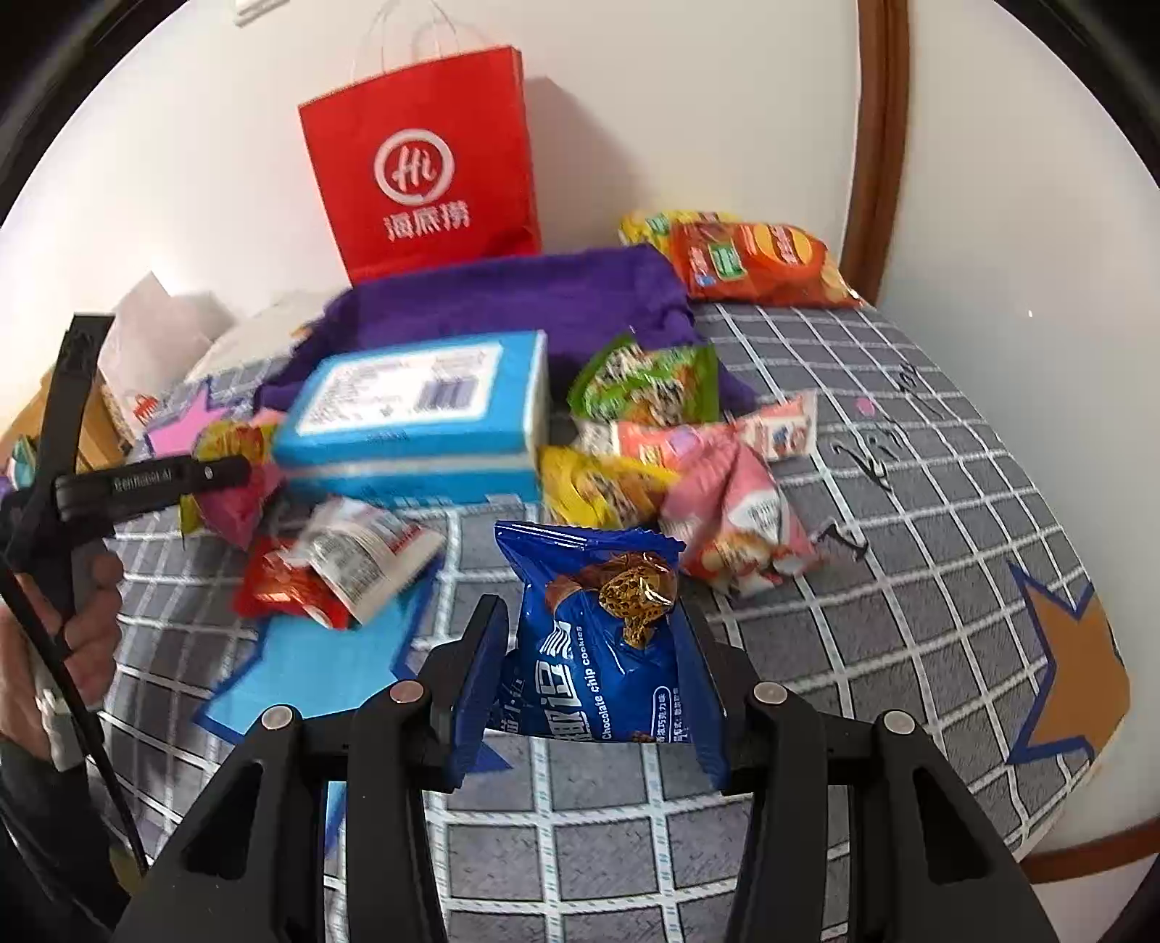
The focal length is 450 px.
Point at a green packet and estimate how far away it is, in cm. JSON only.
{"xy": [626, 384], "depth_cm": 23.0}
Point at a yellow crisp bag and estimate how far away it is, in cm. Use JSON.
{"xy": [606, 492], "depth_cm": 16.5}
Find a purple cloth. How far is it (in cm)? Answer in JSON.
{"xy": [589, 296], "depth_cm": 39.1}
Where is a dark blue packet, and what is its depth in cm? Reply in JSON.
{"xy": [589, 669], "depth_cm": 10.9}
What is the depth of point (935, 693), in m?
0.143
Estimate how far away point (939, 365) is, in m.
0.441
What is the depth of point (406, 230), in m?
0.392
